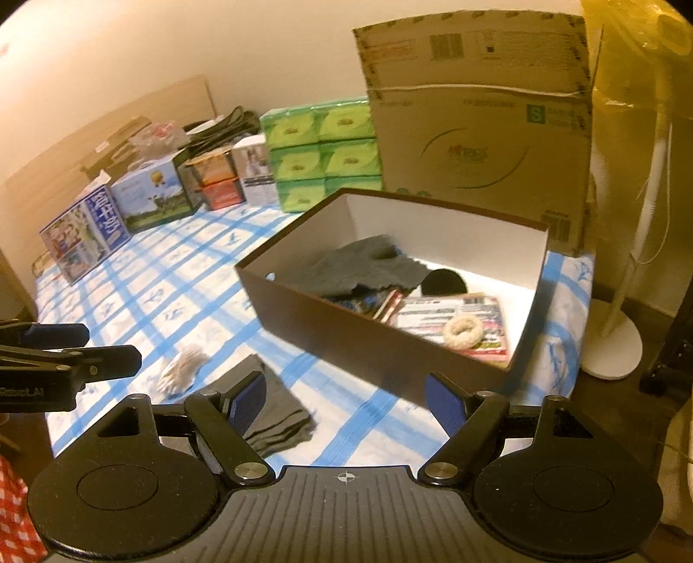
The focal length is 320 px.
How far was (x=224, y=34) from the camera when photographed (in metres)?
1.199

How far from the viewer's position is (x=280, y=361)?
423 mm

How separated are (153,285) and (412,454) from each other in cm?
63.8

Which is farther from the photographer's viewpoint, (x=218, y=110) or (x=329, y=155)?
(x=218, y=110)

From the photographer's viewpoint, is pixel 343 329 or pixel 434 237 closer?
pixel 343 329

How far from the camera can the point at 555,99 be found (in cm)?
31.6

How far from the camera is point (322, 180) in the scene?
2.281 ft

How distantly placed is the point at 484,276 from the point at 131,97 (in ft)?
6.366

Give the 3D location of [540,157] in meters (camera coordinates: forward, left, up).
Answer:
(0.393, -0.297, 0.215)

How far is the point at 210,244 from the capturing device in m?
0.735

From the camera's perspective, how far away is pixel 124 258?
0.816 meters

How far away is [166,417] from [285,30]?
61.13 inches

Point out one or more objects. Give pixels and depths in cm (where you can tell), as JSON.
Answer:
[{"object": "brown box", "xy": [347, 342], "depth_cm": 34.3}, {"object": "crumpled grey cloth", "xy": [364, 269], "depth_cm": 47.4}, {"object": "cream fuzzy ring", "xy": [464, 331]}]

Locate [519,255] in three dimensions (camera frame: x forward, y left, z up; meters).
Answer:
(0.407, -0.246, 0.062)

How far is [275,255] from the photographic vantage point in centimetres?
45.3

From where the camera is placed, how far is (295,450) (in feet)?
1.065

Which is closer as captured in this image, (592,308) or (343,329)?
(343,329)

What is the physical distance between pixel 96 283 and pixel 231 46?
1382mm
